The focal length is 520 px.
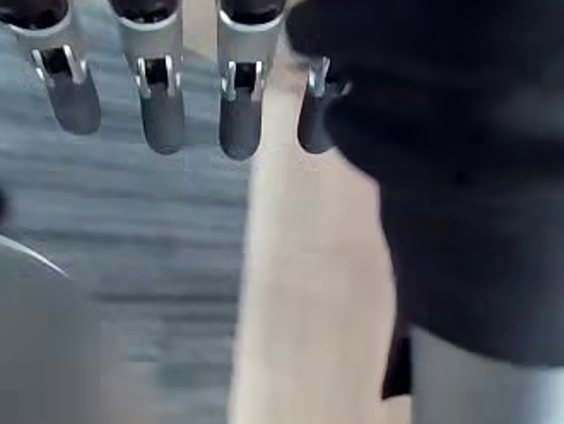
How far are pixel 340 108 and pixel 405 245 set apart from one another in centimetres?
1.8

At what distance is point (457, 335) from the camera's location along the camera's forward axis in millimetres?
64

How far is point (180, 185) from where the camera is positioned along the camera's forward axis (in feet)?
2.15

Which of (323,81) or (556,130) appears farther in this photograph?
(323,81)

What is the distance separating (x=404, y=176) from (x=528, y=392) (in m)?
0.03

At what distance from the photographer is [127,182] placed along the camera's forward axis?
619 mm

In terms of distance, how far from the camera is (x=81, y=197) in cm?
59.0

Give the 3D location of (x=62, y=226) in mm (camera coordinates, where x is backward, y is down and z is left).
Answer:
(-581, 17, 257)

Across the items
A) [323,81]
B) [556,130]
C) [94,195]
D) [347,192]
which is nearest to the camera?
[556,130]

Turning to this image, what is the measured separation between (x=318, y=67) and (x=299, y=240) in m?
0.57

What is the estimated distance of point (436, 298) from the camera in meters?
0.06

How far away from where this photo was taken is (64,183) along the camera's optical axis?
1.899ft

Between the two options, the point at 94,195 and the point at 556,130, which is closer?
the point at 556,130

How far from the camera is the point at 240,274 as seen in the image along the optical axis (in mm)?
710

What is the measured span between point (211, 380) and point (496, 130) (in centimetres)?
70.3

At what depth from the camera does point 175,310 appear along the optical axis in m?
0.66

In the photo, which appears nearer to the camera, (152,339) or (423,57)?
(423,57)

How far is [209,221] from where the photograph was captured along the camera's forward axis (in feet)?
2.23

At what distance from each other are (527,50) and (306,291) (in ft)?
2.18

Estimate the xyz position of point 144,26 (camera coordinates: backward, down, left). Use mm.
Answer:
(-123, -44, 33)

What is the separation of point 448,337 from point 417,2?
3.8cm

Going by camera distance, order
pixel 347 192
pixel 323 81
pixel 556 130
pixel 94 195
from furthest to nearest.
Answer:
pixel 347 192 → pixel 94 195 → pixel 323 81 → pixel 556 130

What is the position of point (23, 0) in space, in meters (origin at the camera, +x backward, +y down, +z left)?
(-0.099, -0.041, 0.051)
